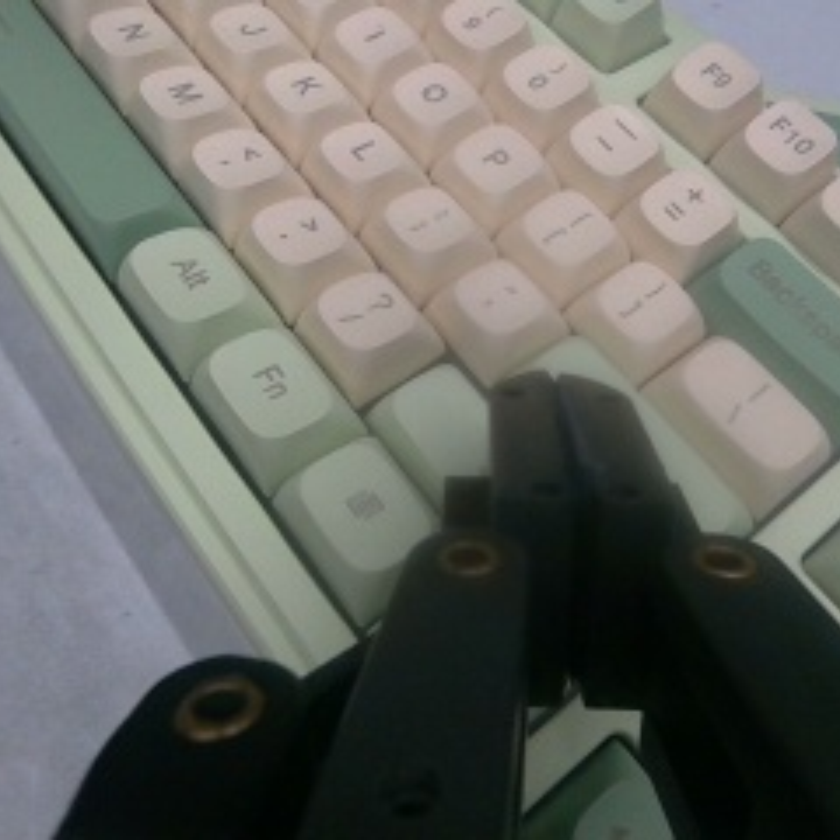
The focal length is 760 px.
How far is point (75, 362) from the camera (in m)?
0.119
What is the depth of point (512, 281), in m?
0.124
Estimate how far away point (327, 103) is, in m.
0.137
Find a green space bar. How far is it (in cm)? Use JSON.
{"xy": [99, 176], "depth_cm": 12.4}
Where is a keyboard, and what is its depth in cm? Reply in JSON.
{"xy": [344, 208], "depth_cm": 13.1}
